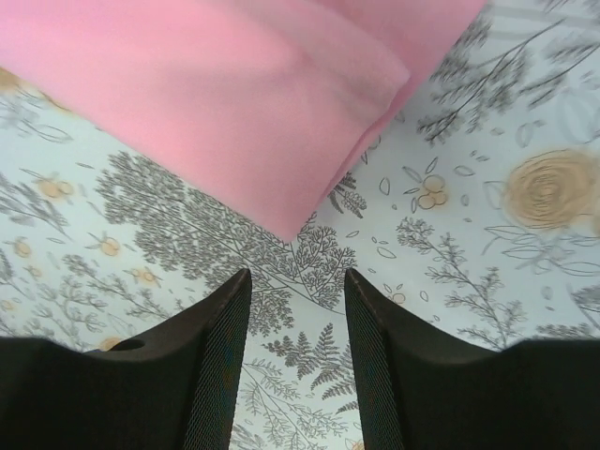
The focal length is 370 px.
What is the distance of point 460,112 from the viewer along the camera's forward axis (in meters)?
0.157

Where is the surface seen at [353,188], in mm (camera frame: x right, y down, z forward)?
(27, -20, 183)

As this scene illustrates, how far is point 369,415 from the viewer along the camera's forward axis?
9.5 centimetres

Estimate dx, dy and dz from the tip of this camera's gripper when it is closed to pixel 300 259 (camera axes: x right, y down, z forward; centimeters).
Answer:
(0.1, -0.2, 6.1)

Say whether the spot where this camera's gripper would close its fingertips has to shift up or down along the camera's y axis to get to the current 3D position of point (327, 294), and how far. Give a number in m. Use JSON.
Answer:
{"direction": "down", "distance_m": 0.020}

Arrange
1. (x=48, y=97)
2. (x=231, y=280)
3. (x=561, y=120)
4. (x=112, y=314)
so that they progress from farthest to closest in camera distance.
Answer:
(x=112, y=314) > (x=48, y=97) > (x=561, y=120) > (x=231, y=280)

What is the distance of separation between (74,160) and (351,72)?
159mm

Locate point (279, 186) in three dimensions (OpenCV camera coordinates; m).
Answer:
(-0.010, -0.021, 0.176)

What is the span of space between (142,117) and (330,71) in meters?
0.091

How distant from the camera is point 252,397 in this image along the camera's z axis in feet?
0.932

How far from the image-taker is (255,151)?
0.561 ft

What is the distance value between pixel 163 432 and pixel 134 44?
15.7 centimetres

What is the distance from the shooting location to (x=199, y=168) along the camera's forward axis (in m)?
0.179

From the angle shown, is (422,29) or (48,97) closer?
(422,29)

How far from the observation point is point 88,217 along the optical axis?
8.75 inches

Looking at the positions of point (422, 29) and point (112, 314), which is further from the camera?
point (112, 314)

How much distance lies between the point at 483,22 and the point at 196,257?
0.184m

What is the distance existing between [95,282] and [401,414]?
24.4cm

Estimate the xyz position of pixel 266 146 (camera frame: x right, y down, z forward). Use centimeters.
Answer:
(-1.5, -3.8, 16.9)

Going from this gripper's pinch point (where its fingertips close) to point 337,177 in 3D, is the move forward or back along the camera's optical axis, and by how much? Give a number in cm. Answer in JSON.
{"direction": "forward", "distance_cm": 2.1}

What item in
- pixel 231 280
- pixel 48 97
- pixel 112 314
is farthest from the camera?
pixel 112 314

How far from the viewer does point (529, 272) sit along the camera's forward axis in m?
0.189

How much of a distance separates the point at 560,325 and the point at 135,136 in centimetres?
24.7

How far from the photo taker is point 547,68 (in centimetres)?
14.4

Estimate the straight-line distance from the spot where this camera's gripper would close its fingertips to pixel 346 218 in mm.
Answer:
56

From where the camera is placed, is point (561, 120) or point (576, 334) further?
point (576, 334)

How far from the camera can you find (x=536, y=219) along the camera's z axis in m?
0.175
